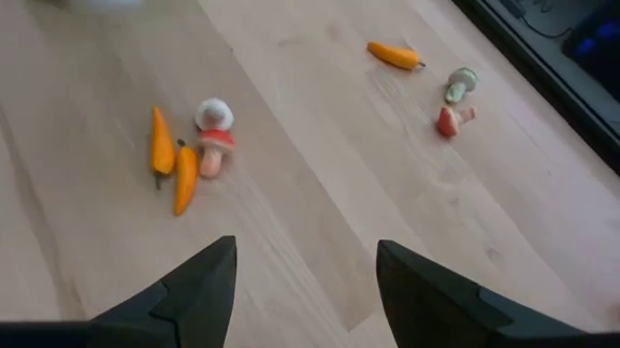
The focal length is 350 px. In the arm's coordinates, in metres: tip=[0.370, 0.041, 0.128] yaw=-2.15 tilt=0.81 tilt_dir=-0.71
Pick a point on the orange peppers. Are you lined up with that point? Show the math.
Orange peppers: pixel (186, 179)
Spot straight below the gripper: (265, 306)
Gap right in the image ~ -0.060 m
Gap up in the image ~ 0.084 m
Image right, in the arm's axes = (cos(yaw), sin(yaw)) = (cos(-2.15), sin(-2.15)) = (-0.547, -0.837)
Image up, in the arm's axes = (-sin(yaw), cos(yaw)) = (0.837, -0.547)
Move = gap right * image right + gap up * image up = -0.060 * (-0.547, -0.837) + 0.084 * (0.837, -0.547) = (0.103, 0.004) m
Target = tip + move = (0.370, 0.041) + (0.103, 0.004) = (0.473, 0.045) m
Length of the move = sqrt(0.103**2 + 0.004**2) = 0.103 m
Lined up (within 0.02 m)? 0.103 >= 0.02, so no
